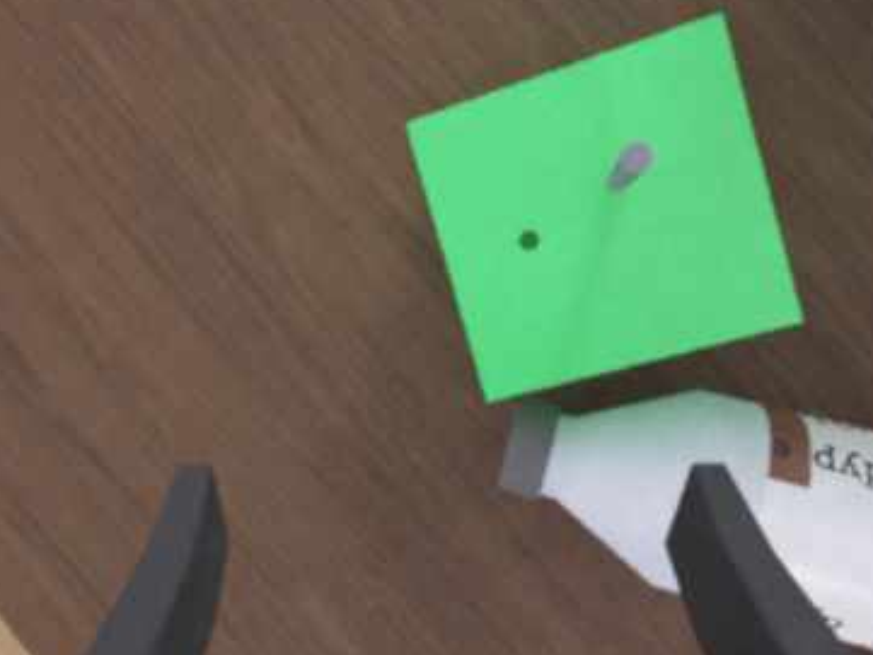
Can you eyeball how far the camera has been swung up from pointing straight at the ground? 11°
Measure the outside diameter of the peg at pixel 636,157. 0.6 cm
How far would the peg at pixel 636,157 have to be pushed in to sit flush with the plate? 6.7 cm
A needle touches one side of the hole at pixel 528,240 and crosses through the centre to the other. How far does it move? 0.6 cm
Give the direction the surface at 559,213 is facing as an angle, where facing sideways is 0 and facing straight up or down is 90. 90°
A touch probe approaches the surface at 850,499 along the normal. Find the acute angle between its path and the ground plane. 59°
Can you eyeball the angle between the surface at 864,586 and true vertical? 80°
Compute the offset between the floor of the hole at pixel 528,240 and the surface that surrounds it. 0.8 cm
